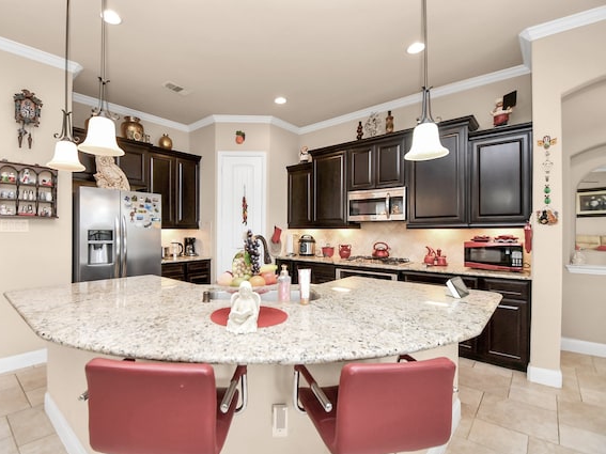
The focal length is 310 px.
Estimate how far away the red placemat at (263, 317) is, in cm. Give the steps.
Edge pixels: (210, 319), (287, 316)
Physical size ≈ 36.4 cm
Size in the image = √((287 - 210)² + (319 - 316)²) = 77 px
Distance = focal length · physical size / size in the image = 310 · 36.4 / 77 = 146.5 cm
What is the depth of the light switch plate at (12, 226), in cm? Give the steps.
Edge pixels: (0, 225), (29, 225)
Physical size ≈ 27.8 cm
Size in the image = 29 - 0 = 29 px
Distance = focal length · physical size / size in the image = 310 · 27.8 / 29 = 297.2 cm
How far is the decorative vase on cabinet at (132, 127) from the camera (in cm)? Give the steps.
Edge pixels: (132, 116), (132, 140)
Physical size ≈ 31.5 cm
Size in the image = 140 - 116 = 24 px
Distance = focal length · physical size / size in the image = 310 · 31.5 / 24 = 406.9 cm
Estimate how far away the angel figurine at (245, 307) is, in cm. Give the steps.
Edge pixels: (247, 280), (240, 334)
Physical size ≈ 21.7 cm
Size in the image = √((247 - 240)² + (334 - 280)²) = 54 px
Distance = focal length · physical size / size in the image = 310 · 21.7 / 54 = 124.6 cm
